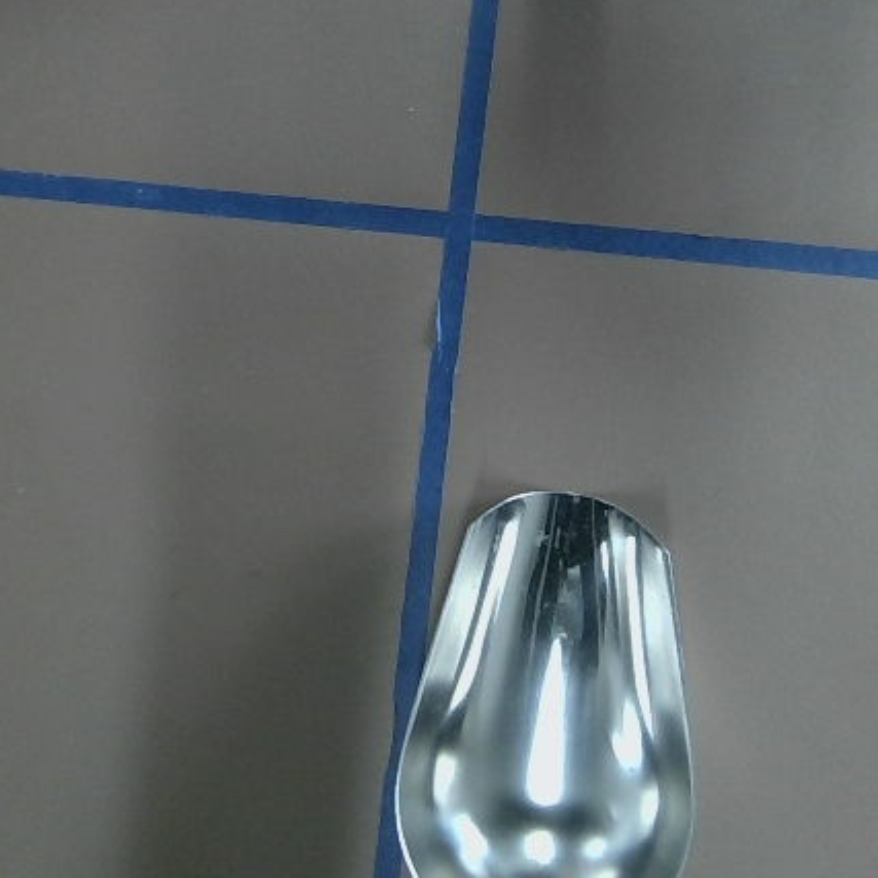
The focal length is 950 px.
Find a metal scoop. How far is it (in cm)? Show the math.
Location: (545, 755)
Opposite edges: (420, 685), (681, 685)
Apparent size = 681 - 420 = 261 px
True size ≈ 9.1 cm
Depth = focal length · true size / apparent size = 950 · 9.1 / 261 = 33.1 cm
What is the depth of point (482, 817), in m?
0.326
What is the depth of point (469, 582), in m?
0.342
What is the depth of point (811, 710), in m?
0.344
